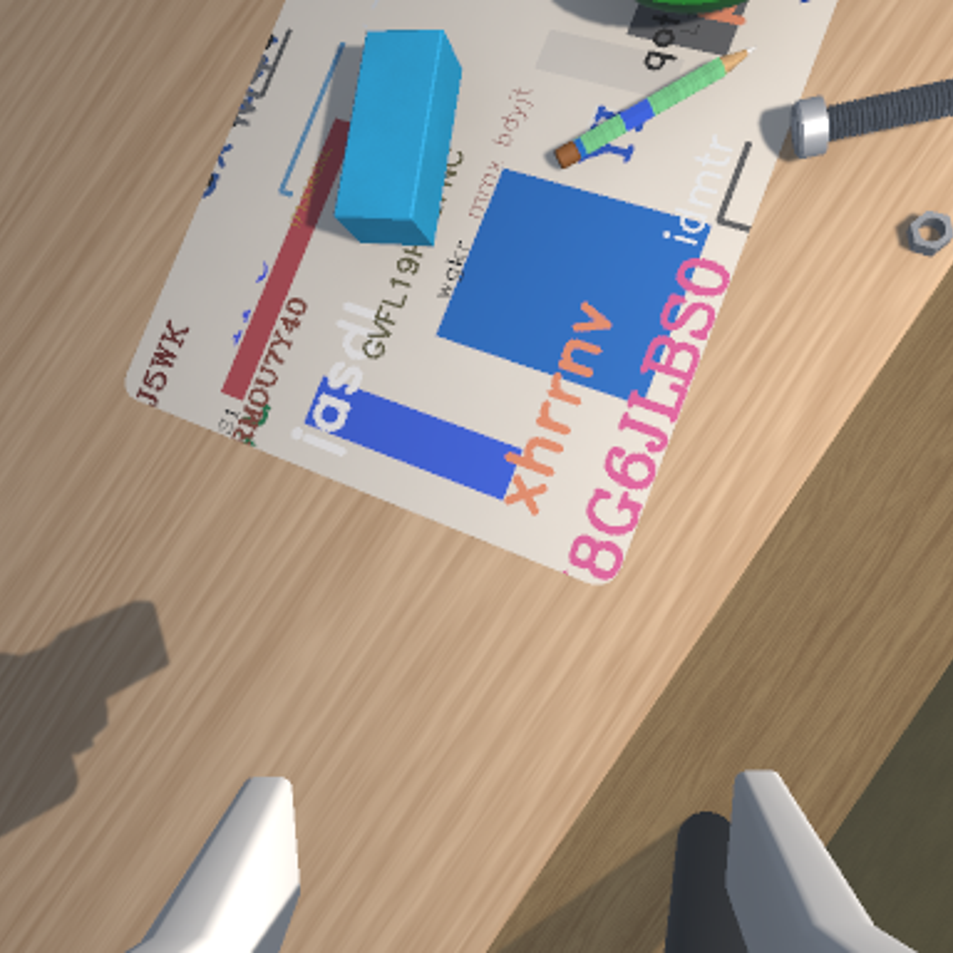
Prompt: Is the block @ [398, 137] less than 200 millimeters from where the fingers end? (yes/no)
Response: No

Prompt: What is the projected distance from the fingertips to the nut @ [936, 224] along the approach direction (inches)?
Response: 10.3 inches from the fingertips.

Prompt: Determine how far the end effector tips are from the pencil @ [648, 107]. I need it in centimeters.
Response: 35.0 centimeters away.

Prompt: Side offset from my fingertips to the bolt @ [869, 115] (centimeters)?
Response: Just about 15.6 centimeters right.

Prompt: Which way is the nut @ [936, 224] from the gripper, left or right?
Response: Pretty sure it's right.

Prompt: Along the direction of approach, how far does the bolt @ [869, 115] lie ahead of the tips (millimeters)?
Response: 271 millimeters from the fingertips.

